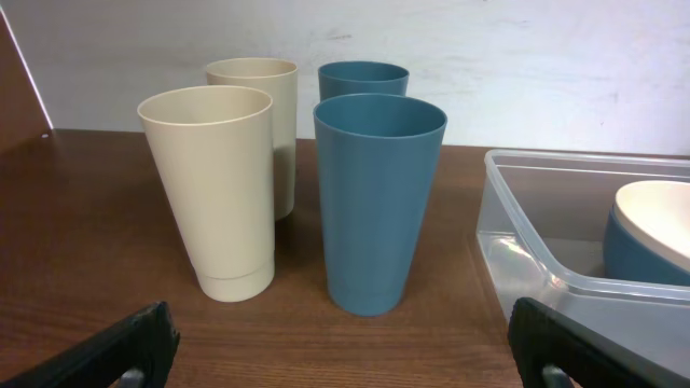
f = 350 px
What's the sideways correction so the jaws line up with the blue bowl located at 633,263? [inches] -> Best guess: 9.5 in right.
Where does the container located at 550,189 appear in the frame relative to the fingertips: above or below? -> The container located at 550,189 appears above the fingertips in the frame.
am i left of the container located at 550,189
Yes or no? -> yes
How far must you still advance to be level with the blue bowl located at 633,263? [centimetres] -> I'd say 16.5 cm.
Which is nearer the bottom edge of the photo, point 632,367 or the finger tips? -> Point 632,367 is nearer the bottom of the photo than the finger tips.
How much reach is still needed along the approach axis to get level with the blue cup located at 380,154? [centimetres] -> Approx. 12.4 cm.
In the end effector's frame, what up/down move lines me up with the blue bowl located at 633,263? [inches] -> The TCP, moving up or down in the gripper's own frame to center on the blue bowl located at 633,263, needs to go 4.2 in down.
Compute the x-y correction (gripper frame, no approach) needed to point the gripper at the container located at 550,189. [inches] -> It's 8.4 in right and 3.2 in down in the gripper's frame.
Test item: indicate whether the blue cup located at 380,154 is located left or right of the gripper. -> Right, as far as I can tell.
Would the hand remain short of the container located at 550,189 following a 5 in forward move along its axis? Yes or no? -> yes
